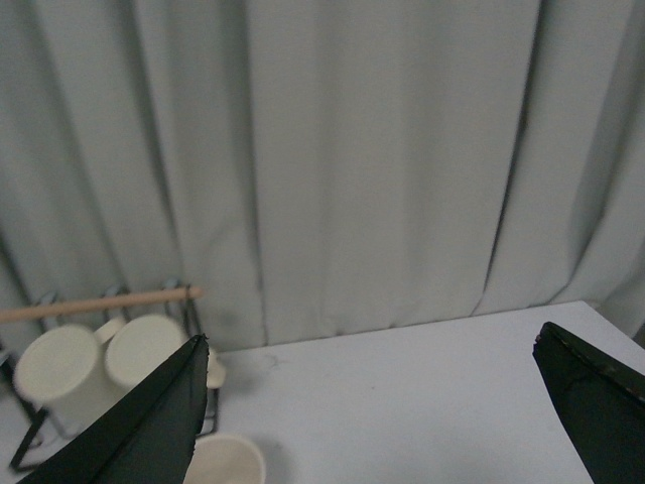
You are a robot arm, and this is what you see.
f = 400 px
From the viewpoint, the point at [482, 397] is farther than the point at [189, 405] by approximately forty-three centimetres.
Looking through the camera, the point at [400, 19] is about thirty-nine centimetres away.
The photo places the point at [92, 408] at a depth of forty centimetres.
